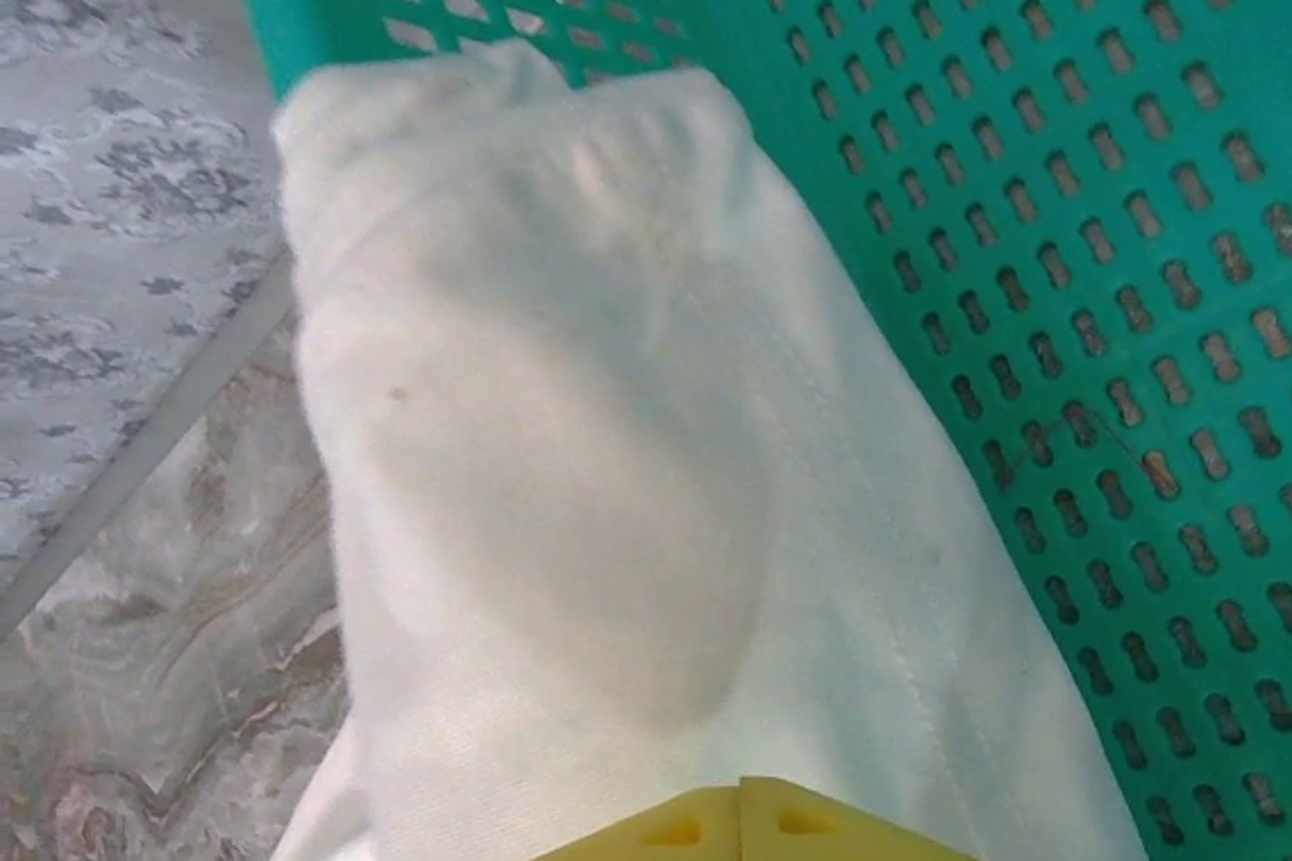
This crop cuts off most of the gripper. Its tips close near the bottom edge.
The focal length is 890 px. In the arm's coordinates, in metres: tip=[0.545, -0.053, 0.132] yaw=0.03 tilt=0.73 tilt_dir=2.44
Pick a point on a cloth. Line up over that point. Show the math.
Cloth: at (668, 546)
Going straight down, the gripper lands at: (807, 789)
Gap right in the image ≈ -0.013 m
Gap up in the image ≈ 0.029 m
Image right, in the arm's axes = (cos(yaw), sin(yaw)) = (cos(0.03), sin(0.03)) = (1.000, 0.030)
Image up, in the arm's axes = (-sin(yaw), cos(yaw)) = (-0.030, 1.000)
Move = gap right × image right + gap up × image up = -0.013 × (1.000, 0.030) + 0.029 × (-0.030, 1.000) = (-0.014, 0.029) m
Target = tip + move = (0.545, -0.053) + (-0.014, 0.029) = (0.531, -0.024) m
Distance to move = √((-0.014)² + 0.029²) = 0.032 m
Lined up already (within 0.02 m)? 0.032 ≥ 0.02, so no
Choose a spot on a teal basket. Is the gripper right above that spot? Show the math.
Teal basket: at (1127, 189)
Going straight down, the gripper lands at: (807, 789)
Gap right in the image ≈ 0.024 m
Gap up in the image ≈ 0.093 m
Image right, in the arm's axes = (cos(yaw), sin(yaw)) = (cos(0.03), sin(0.03)) = (1.000, 0.030)
Image up, in the arm's axes = (-sin(yaw), cos(yaw)) = (-0.030, 1.000)
Move = gap right × image right + gap up × image up = 0.024 × (1.000, 0.030) + 0.093 × (-0.030, 1.000) = (0.021, 0.094) m
Target = tip + move = (0.545, -0.053) + (0.021, 0.094) = (0.566, 0.041) m
Distance to move = √(0.021² + 0.094²) = 0.096 m
Lined up (within 0.02 m)? 0.096 ≥ 0.02, so no
